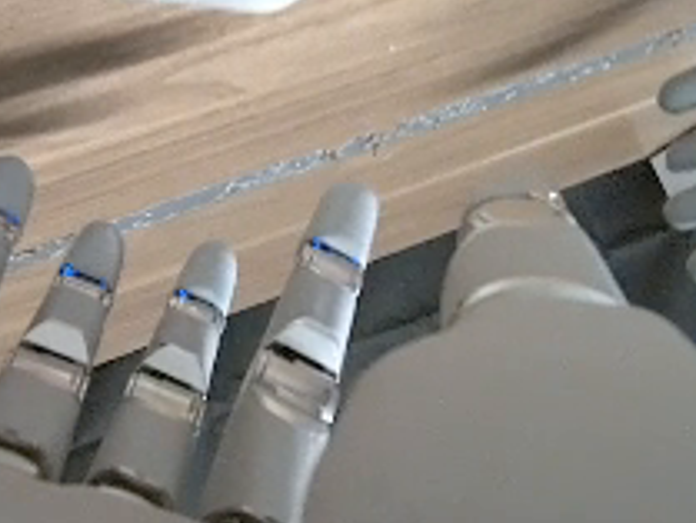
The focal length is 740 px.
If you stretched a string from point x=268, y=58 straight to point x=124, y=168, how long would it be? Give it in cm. Around 6.2 centimeters, point to point.
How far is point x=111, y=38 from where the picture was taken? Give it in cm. About 18.8 centimeters from the camera.
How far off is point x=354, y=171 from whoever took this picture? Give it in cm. 39.0 centimeters or so.
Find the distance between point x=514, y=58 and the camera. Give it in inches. The depth is 13.8 inches.
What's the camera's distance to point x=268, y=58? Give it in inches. 9.5 inches, roughly.
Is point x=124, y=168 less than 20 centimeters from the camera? Nope.
